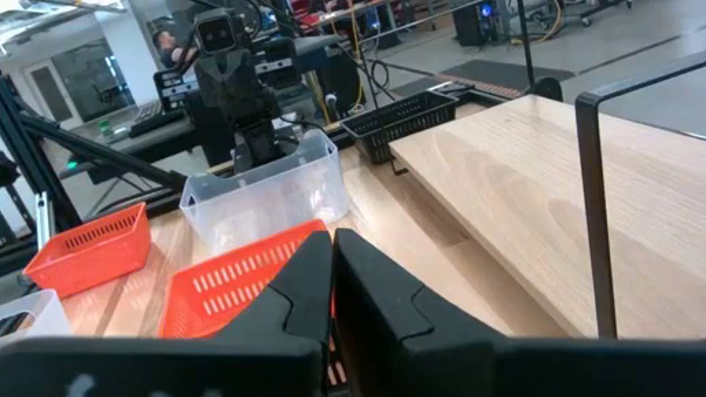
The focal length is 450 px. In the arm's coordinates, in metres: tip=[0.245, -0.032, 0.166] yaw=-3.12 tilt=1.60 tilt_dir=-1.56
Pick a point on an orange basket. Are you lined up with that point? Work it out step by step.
Orange basket: pixel (216, 287)
Going straight down, the gripper lands: below the image
Gap right in the image ≈ -0.142 m
Gap up in the image ≈ 0.282 m
Image right, in the arm's axes = (cos(yaw), sin(yaw)) = (cos(-3.12), sin(-3.12)) = (-1.000, -0.022)
Image up, in the arm's axes = (-sin(yaw), cos(yaw)) = (0.022, -1.000)
Move = gap right * image right + gap up * image up = -0.142 * (-1.000, -0.022) + 0.282 * (0.022, -1.000) = (0.148, -0.279) m
Goal = tip + move = (0.245, -0.032) + (0.148, -0.279) = (0.393, -0.311) m
Length of the move = sqrt(0.148^2 + (-0.279)^2) = 0.316 m
Lined up (within 0.02 m)? 0.316 >= 0.02, so no
